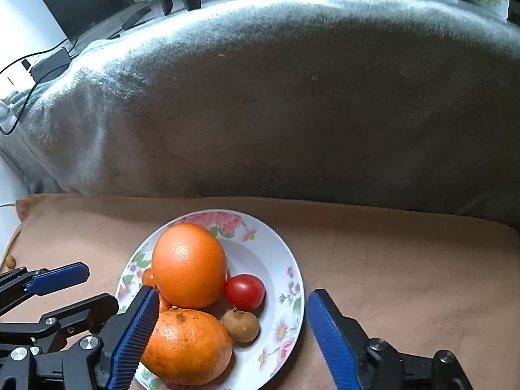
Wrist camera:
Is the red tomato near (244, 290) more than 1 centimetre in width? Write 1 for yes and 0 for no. 1
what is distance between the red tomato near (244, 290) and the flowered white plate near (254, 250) Roughly 4.1 centimetres.
